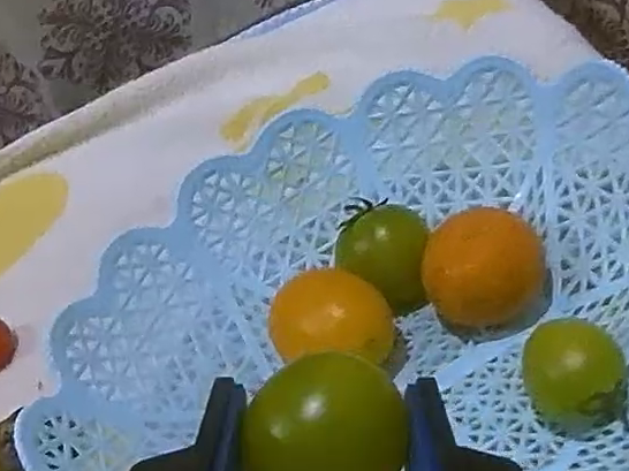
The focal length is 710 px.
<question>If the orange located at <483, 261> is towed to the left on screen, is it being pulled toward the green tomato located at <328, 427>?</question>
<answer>yes</answer>
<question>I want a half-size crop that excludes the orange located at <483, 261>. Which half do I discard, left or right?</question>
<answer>right</answer>
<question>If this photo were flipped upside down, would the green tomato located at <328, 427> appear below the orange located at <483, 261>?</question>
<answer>no</answer>
